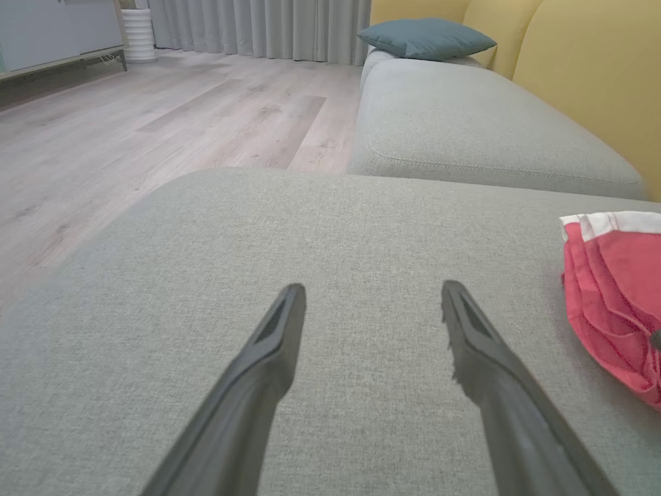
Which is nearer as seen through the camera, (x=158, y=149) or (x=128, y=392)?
(x=128, y=392)

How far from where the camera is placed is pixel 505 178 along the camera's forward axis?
0.59 m

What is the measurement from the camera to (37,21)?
1958 millimetres

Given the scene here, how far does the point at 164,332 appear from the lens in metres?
0.24

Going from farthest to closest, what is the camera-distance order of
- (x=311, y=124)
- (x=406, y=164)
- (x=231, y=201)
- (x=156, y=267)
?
(x=311, y=124), (x=406, y=164), (x=231, y=201), (x=156, y=267)

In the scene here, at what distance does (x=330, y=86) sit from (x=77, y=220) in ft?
6.69

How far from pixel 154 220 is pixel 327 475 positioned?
0.29m

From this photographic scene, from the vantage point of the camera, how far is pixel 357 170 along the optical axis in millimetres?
669

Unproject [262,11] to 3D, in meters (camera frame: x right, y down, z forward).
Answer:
(-0.614, -2.167, 3.338)

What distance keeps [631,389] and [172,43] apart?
432.9 cm

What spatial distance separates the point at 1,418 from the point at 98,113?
2.06m

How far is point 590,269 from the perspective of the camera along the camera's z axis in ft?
0.70

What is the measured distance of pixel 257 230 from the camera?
0.33m

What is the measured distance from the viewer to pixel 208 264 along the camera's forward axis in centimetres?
29.2

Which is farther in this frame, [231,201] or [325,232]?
[231,201]

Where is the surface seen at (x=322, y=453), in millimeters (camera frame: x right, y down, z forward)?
(-4, 103, 172)

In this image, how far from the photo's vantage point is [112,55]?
9.215ft

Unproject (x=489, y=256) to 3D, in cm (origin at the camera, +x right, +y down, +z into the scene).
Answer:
(13.6, 0.7, 28.8)

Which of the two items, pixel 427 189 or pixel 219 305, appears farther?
pixel 427 189

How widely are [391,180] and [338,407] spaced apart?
0.32 m

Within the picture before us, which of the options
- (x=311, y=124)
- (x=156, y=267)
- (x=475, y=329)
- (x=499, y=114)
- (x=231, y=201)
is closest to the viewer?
(x=475, y=329)

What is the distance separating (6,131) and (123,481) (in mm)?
2036

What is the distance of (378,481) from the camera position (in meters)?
0.16
